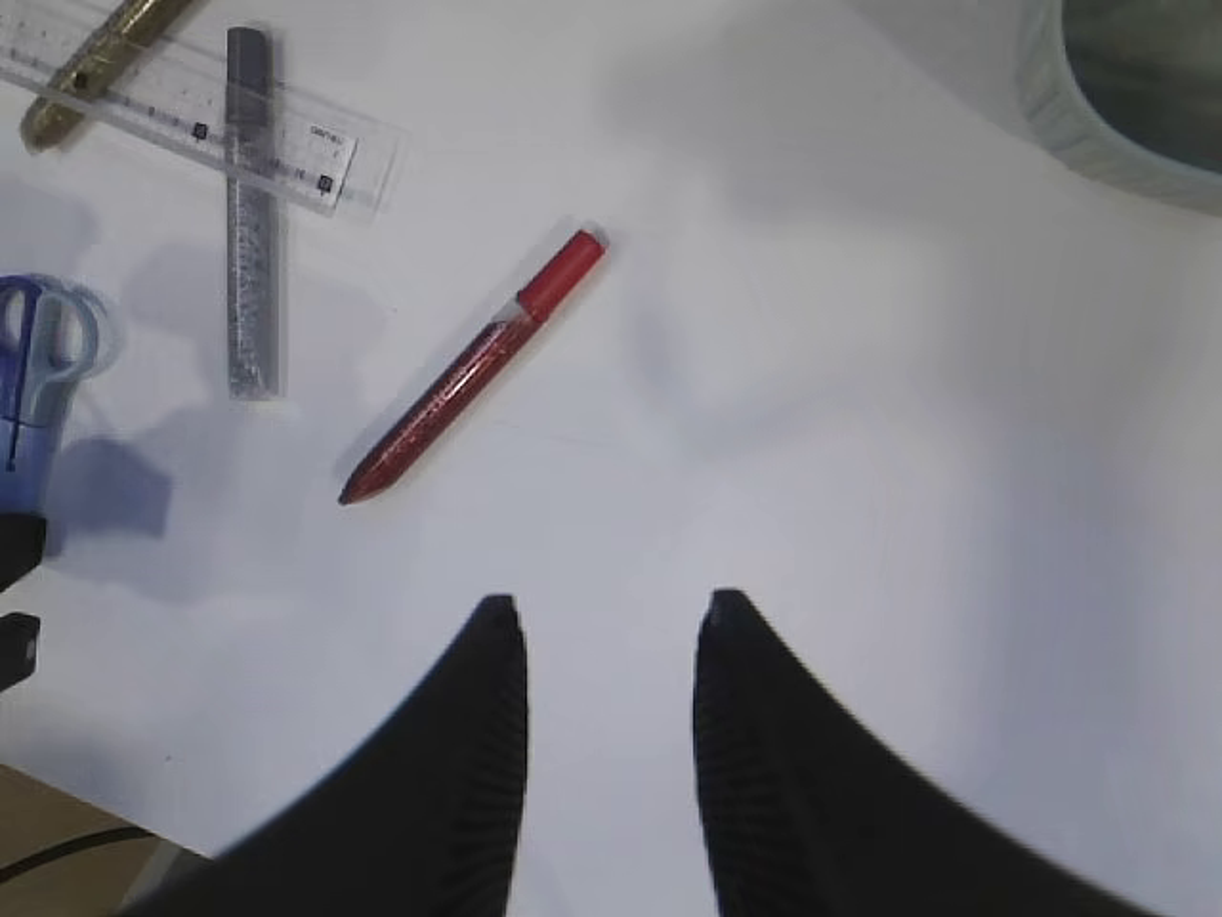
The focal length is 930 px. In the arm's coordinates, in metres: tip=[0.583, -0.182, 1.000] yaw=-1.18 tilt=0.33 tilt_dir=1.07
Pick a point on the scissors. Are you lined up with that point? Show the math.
Scissors: pixel (48, 358)
Where the gripper would land: (720, 393)
Offset right in the picture ≈ -0.262 m
Offset up in the picture ≈ 0.006 m
Picture right, in the arm's axes = (cos(yaw), sin(yaw)) = (cos(-1.18), sin(-1.18)) = (0.381, -0.925)
Picture up, in the arm's axes = (-sin(yaw), cos(yaw)) = (0.925, 0.381)
Move = offset right × picture right + offset up × picture up = -0.262 × (0.381, -0.925) + 0.006 × (0.925, 0.381) = (-0.094, 0.245) m
Goal = tip + move = (0.583, -0.182) + (-0.094, 0.245) = (0.489, 0.063) m
Length of the move = √((-0.094)² + 0.245²) = 0.262 m
Lined up (within 0.02 m)? 0.262 ≥ 0.02, so no
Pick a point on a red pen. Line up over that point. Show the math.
Red pen: pixel (541, 297)
Where the gripper would land: (720, 393)
Offset right in the picture ≈ -0.060 m
Offset up in the picture ≈ 0.032 m
Picture right, in the arm's axes = (cos(yaw), sin(yaw)) = (cos(-1.18), sin(-1.18)) = (0.381, -0.925)
Picture up, in the arm's axes = (-sin(yaw), cos(yaw)) = (0.925, 0.381)
Move = offset right × picture right + offset up × picture up = -0.060 × (0.381, -0.925) + 0.032 × (0.925, 0.381) = (0.007, 0.068) m
Goal = tip + move = (0.583, -0.182) + (0.007, 0.068) = (0.590, -0.114) m
Length of the move = √(0.007² + 0.068²) = 0.068 m
Lined up already (within 0.02 m)? 0.068 ≥ 0.02, so no
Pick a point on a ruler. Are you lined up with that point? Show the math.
Ruler: pixel (333, 161)
Where the gripper would land: (720, 393)
Offset right in the picture ≈ -0.139 m
Offset up in the picture ≈ 0.079 m
Picture right, in the arm's axes = (cos(yaw), sin(yaw)) = (cos(-1.18), sin(-1.18)) = (0.381, -0.925)
Picture up, in the arm's axes = (-sin(yaw), cos(yaw)) = (0.925, 0.381)
Move = offset right × picture right + offset up × picture up = -0.139 × (0.381, -0.925) + 0.079 × (0.925, 0.381) = (0.020, 0.159) m
Goal = tip + move = (0.583, -0.182) + (0.020, 0.159) = (0.603, -0.023) m
Length of the move = √(0.020² + 0.159²) = 0.160 m
Lined up (within 0.02 m)? 0.160 ≥ 0.02, so no
